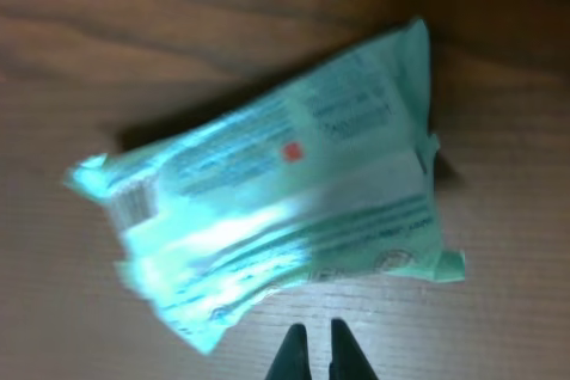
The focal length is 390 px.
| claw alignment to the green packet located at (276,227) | 9 mm left; 19 mm up |
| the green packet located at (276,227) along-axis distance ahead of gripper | 31 mm |
